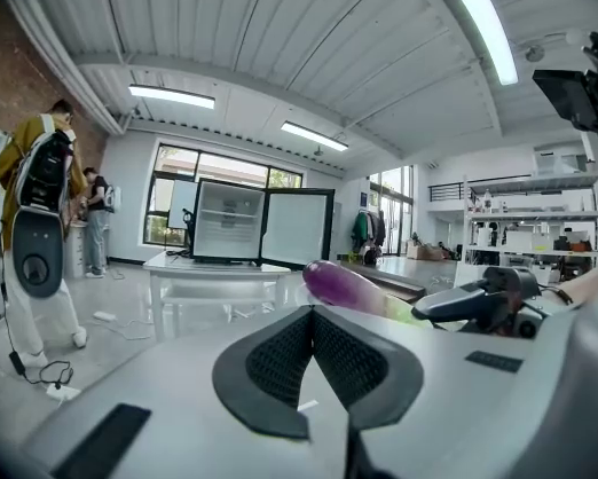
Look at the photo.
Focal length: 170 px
Q1. Between the point at (165, 232) and the point at (345, 115), what's the distance (m)? A rough figure will do. Answer in a sentence.
A1. My estimate is 4.2 m.

Q2. Between the point at (391, 103) and the point at (203, 172), what's the distance (m)? A rough figure will do. Answer in a sentence.
A2. My estimate is 3.9 m.

Q3. Between the point at (409, 209) and the point at (357, 104), what's the distance (m)? A rough figure will do. Answer in a sentence.
A3. My estimate is 4.1 m.

Q4. Depth estimate for the point at (391, 103), please. [m] A rough figure will do. Tell me briefly.
A4. Around 1.8 m.

